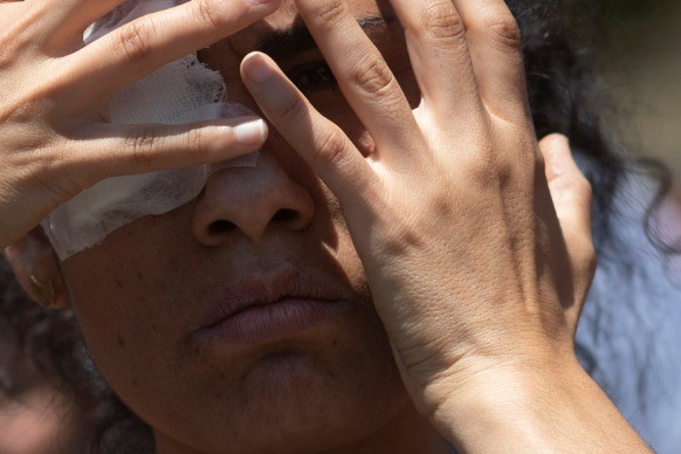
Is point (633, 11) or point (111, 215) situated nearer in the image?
point (111, 215)

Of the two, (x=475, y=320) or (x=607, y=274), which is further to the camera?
(x=607, y=274)

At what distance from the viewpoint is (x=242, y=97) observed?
1.87m

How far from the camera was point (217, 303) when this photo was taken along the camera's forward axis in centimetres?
189

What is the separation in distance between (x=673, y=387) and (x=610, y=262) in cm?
71

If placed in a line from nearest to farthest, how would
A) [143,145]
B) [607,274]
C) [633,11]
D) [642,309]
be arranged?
[143,145] < [607,274] < [642,309] < [633,11]

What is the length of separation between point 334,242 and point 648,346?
3.69 ft

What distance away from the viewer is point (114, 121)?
6.00ft

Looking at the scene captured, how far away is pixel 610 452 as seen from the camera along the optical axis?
1701mm

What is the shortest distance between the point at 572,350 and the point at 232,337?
1.40ft

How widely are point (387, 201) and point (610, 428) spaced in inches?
14.7

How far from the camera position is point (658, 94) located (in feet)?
12.2

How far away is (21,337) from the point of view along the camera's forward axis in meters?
2.85

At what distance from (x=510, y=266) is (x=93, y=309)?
23.7 inches

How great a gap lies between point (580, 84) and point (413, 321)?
1.01 m

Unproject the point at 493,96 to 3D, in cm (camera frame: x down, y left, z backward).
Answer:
(-16, -19, -187)

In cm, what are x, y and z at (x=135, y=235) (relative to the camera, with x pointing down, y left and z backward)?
(1, 27, -194)

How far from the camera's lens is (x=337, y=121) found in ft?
6.32

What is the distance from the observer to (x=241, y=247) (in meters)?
1.90

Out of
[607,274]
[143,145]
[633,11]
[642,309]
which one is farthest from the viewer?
[633,11]

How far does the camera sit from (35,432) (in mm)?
3581

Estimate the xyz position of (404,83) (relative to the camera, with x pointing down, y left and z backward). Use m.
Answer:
(-0.19, -0.08, -1.97)
